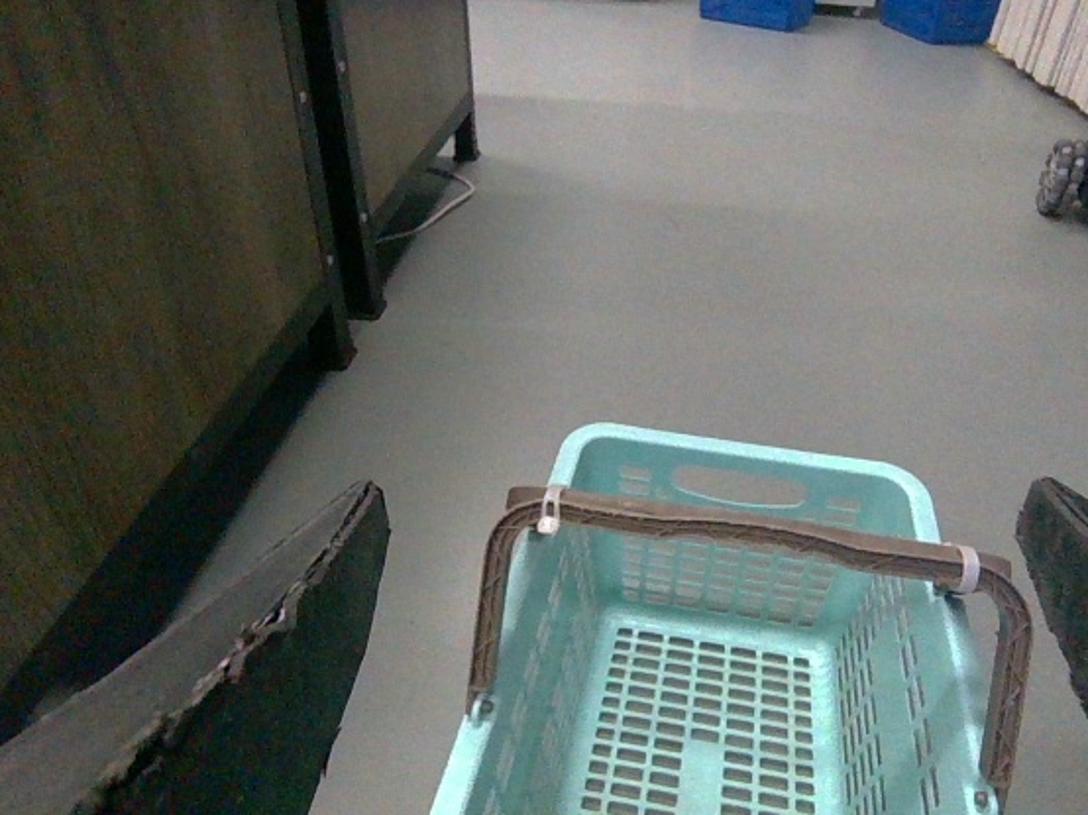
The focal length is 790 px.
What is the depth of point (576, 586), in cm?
61.1
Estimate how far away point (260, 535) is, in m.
0.768
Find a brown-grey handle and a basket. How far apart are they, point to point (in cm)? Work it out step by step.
Brown-grey handle: at (625, 515), depth ≈ 40.9 cm
Basket: at (690, 652), depth ≈ 67.8 cm
Offset across the image ≈ 18.4 cm
Depth offset = 67.8 - 40.9 = 26.9 cm
Distance = sqrt(offset across the image^2 + depth offset^2) = sqrt(18.4^2 + 26.9^2) = 32.6 cm
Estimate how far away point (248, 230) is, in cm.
78.7
